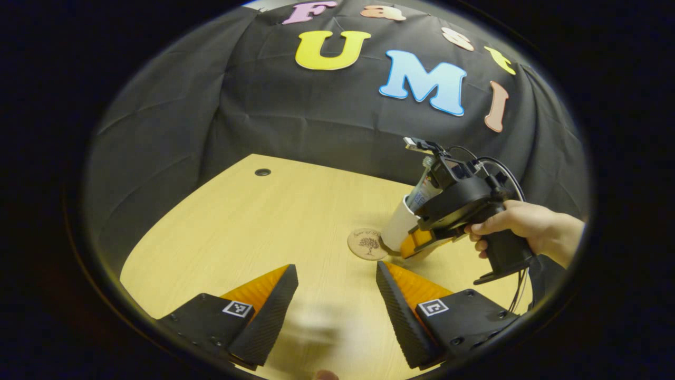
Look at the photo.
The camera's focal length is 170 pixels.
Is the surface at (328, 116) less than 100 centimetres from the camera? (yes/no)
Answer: Yes
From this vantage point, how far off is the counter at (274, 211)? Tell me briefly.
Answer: The camera is 39.7 centimetres from the counter at (274, 211).
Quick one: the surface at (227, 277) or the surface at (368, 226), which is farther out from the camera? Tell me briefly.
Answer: The surface at (368, 226) is more distant.
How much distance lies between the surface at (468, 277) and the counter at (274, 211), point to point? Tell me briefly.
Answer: Somewhere around 53.5 centimetres.
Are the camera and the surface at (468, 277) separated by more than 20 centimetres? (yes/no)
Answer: Yes
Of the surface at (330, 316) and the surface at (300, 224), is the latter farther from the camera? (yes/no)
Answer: Yes
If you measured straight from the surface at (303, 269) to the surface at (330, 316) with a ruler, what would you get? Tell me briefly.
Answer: About 10.9 centimetres.
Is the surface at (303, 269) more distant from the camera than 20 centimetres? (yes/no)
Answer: Yes
